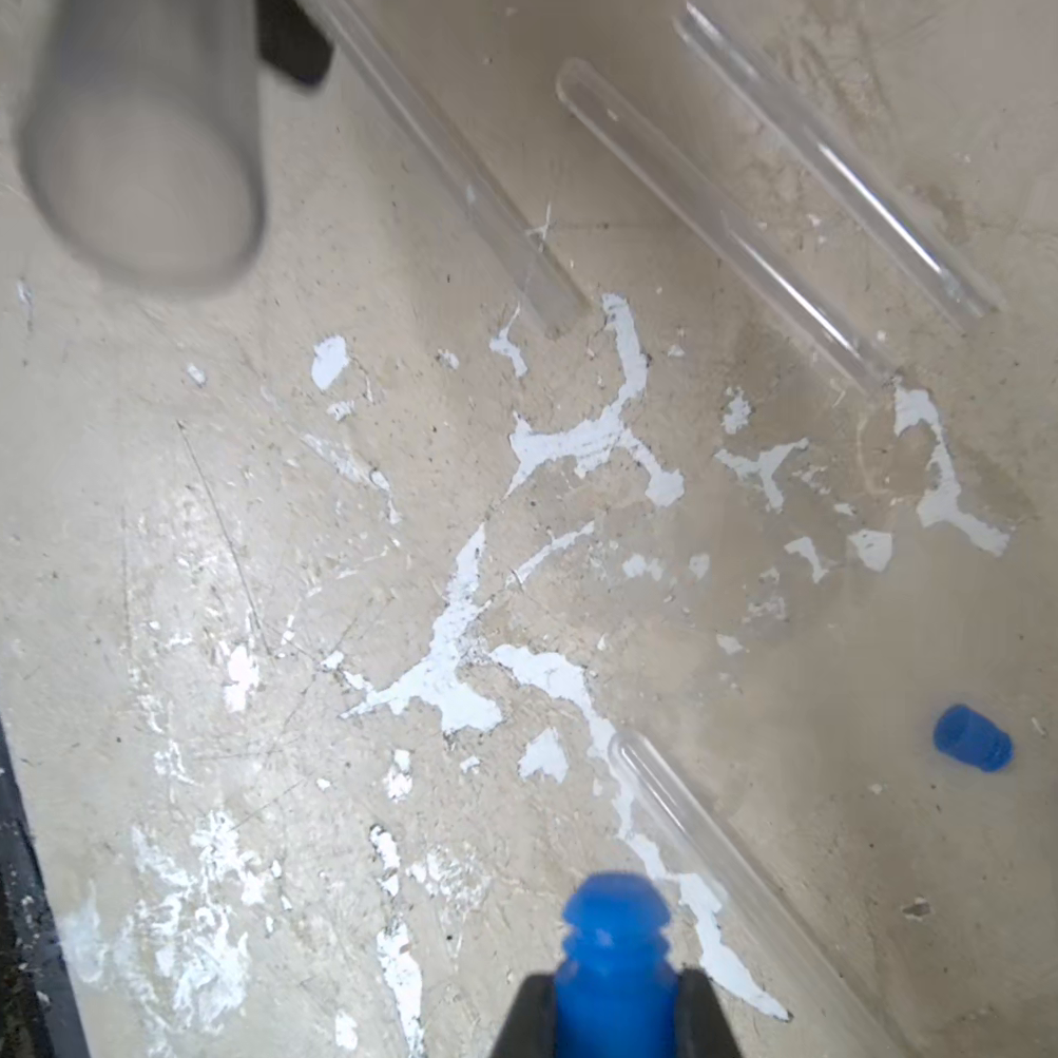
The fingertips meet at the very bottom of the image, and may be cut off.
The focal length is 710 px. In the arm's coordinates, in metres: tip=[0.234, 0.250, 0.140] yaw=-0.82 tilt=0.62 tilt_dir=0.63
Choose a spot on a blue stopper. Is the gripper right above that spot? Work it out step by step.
Blue stopper: at (614, 981)
Going straight down, the gripper lands at: (610, 1017)
Error right in the image ≈ -0.001 m
Error up in the image ≈ 0.008 m
Image right, in the arm's axes = (cos(yaw), sin(yaw)) = (cos(-0.82), sin(-0.82)) = (0.682, -0.731)
Image up, in the arm's axes = (-sin(yaw), cos(yaw)) = (0.731, 0.682)
Move = error right × image right + error up × image up = -0.001 × (0.682, -0.731) + 0.008 × (0.731, 0.682) = (0.005, 0.006) m
Target = tip + move = (0.234, 0.250) + (0.005, 0.006) = (0.239, 0.256) m
Distance to move = √(0.005² + 0.006²) = 0.008 m
Lined up (within 0.02 m)? 0.008 < 0.02, so yes
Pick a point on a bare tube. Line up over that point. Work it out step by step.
Bare tube: at (642, 147)
Going straight down, the gripper lands at: (610, 1017)
Error right in the image ≈ 0.020 m
Error up in the image ≈ 0.226 m
Image right, in the arm's axes = (cos(yaw), sin(yaw)) = (cos(-0.82), sin(-0.82)) = (0.682, -0.731)
Image up, in the arm's axes = (-sin(yaw), cos(yaw)) = (0.731, 0.682)
Move = error right × image right + error up × image up = 0.020 × (0.682, -0.731) + 0.226 × (0.731, 0.682) = (0.179, 0.140) m
Target = tip + move = (0.234, 0.250) + (0.179, 0.140) = (0.413, 0.390) m
Distance to move = √(0.179² + 0.140²) = 0.227 m
Already lined up (within 0.02 m)? 0.227 ≥ 0.02, so no
